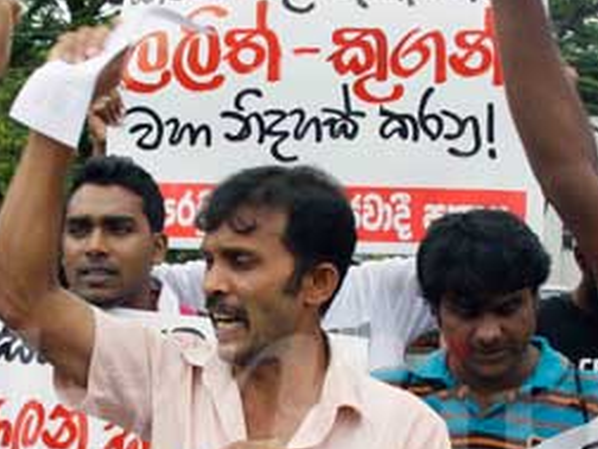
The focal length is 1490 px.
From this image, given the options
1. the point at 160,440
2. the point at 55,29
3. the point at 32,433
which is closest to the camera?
the point at 160,440

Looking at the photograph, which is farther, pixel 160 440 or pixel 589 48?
pixel 589 48

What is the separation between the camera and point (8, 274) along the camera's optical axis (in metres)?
2.59

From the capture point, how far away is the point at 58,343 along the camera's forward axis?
265 centimetres

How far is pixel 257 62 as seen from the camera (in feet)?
17.4

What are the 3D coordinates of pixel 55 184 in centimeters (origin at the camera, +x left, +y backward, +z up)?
(42, -256, 7)

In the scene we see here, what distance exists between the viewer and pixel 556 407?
344cm

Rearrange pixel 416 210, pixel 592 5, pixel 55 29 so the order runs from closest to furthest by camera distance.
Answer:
pixel 416 210, pixel 55 29, pixel 592 5

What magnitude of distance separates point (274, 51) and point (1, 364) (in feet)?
5.52

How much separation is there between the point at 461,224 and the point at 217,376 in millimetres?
1102

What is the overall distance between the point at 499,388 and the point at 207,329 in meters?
0.82

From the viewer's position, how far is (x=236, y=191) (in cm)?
283

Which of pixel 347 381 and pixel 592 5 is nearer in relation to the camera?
pixel 347 381

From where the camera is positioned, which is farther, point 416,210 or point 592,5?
point 592,5

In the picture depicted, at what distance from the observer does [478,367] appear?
347 centimetres

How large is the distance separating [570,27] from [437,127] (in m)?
11.0

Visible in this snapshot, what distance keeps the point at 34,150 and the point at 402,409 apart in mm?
801

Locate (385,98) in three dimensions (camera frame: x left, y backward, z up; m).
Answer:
(-0.30, -5.27, 0.44)

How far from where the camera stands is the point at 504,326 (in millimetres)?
3472

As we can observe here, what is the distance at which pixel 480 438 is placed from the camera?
3428 millimetres

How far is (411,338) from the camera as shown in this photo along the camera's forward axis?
4737 mm

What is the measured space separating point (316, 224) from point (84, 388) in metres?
0.54

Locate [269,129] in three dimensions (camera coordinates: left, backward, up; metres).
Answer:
(0.10, -5.23, 0.33)
